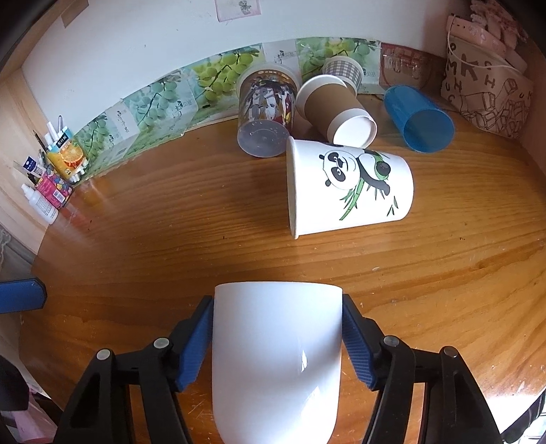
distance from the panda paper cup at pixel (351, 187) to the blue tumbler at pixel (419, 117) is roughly 18.4 cm
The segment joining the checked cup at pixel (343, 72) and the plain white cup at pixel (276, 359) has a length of 34.8 cm.
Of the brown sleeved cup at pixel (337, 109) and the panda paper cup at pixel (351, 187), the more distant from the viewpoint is the brown sleeved cup.
